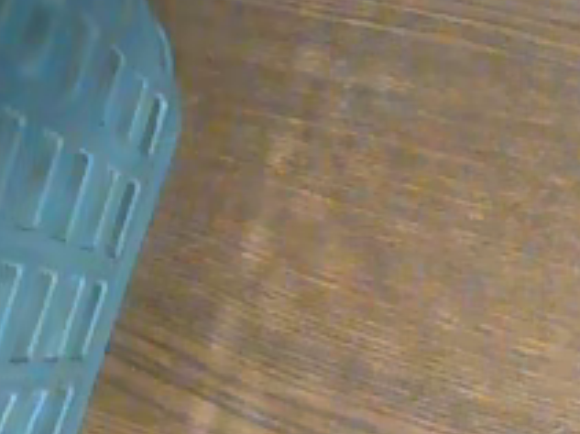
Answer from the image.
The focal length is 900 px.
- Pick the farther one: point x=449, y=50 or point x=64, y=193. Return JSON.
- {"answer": "point x=449, y=50"}
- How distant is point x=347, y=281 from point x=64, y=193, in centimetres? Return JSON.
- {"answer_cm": 11.9}
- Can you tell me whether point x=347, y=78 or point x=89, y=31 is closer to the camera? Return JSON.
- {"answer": "point x=89, y=31"}
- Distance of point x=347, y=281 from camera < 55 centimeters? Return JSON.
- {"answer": true}
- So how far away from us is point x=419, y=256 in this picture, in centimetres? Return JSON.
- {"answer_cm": 33.6}
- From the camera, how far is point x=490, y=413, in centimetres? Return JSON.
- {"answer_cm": 31.8}
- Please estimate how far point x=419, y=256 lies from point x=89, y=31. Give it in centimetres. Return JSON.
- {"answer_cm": 14.9}
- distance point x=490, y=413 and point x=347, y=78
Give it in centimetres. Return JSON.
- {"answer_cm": 14.1}
